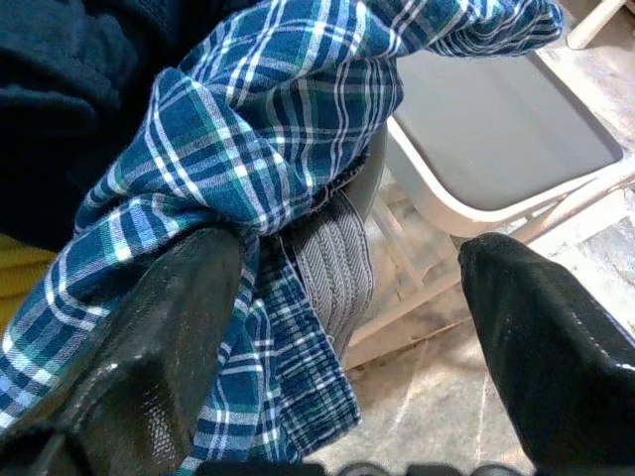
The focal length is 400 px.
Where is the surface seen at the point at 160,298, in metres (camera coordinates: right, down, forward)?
(-0.027, 0.011, 0.066)

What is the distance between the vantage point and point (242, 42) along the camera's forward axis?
0.10 metres

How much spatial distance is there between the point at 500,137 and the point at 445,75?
0.10 m

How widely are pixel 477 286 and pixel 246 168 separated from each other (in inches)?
2.45

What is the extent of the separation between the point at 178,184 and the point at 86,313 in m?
0.03

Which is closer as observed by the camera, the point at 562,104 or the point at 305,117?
the point at 305,117

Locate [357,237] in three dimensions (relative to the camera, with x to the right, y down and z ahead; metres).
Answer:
(0.016, 0.002, 0.170)

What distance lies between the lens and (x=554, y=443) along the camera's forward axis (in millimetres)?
66

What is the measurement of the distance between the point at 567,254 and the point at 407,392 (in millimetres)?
526

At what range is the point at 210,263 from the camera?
83 millimetres

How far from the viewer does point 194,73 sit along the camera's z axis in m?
0.11

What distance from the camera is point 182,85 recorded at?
3.66 inches

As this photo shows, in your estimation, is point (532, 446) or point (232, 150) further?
point (232, 150)

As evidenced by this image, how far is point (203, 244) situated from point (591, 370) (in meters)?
0.07

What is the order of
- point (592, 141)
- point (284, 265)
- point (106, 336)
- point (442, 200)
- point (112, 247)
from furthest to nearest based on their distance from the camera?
point (592, 141)
point (442, 200)
point (284, 265)
point (112, 247)
point (106, 336)

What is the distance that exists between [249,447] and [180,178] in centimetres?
7.1

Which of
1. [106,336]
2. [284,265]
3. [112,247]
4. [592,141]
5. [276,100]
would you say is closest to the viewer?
[106,336]

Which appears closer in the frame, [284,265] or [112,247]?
[112,247]

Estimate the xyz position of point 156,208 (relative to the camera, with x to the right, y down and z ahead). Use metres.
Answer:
(-0.037, -0.006, 0.089)

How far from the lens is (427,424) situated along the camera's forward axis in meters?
0.70

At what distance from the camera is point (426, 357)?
75.5 centimetres

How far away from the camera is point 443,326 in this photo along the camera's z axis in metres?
0.79

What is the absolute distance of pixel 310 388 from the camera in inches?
5.47
